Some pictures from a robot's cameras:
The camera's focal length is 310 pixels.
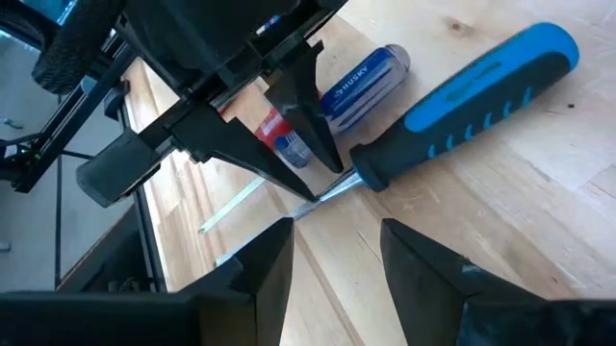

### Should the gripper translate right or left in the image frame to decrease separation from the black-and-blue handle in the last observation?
right

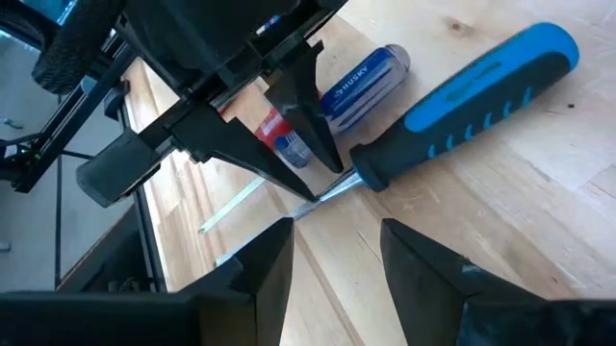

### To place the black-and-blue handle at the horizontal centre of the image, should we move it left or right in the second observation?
left

